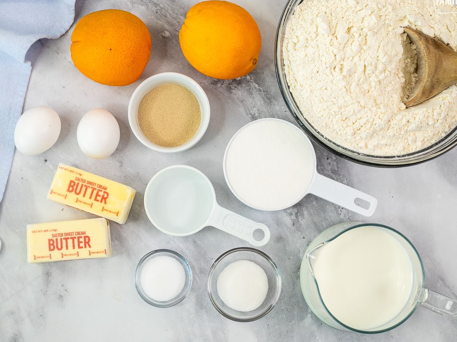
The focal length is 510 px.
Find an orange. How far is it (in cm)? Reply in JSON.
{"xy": [220, 39], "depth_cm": 45.5}
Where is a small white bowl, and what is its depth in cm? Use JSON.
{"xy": [162, 81], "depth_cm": 51.5}
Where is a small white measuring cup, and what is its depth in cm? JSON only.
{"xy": [282, 169], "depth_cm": 50.0}
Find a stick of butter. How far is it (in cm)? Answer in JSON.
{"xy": [92, 193], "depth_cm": 50.0}
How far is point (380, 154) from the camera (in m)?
0.45
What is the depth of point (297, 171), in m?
0.50
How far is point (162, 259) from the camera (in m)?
0.51
